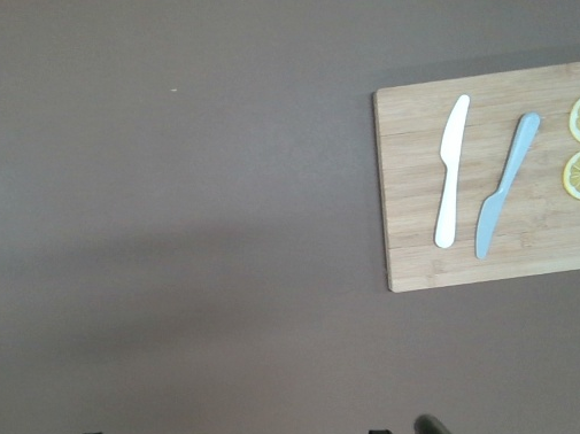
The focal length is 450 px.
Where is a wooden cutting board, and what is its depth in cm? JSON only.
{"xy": [550, 231], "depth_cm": 53.2}
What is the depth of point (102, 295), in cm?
55.2
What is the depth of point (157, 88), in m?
0.51
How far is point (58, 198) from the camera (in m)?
0.53
